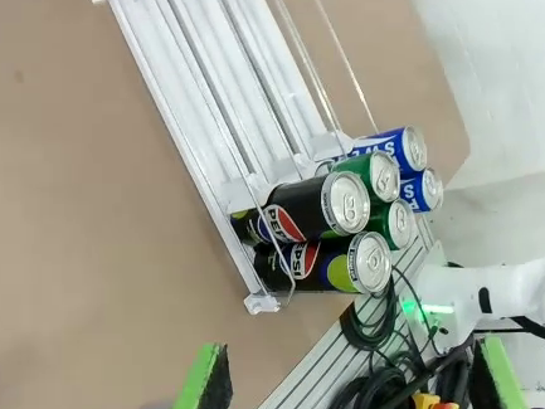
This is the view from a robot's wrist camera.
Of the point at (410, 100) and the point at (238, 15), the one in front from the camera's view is the point at (238, 15).
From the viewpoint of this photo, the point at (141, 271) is 15.7 inches away.
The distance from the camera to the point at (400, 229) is 17.2 inches.
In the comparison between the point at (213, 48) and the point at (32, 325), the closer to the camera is the point at (32, 325).
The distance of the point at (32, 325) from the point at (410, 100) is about 27.5 inches.
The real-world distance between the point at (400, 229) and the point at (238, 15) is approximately 12.3 inches.
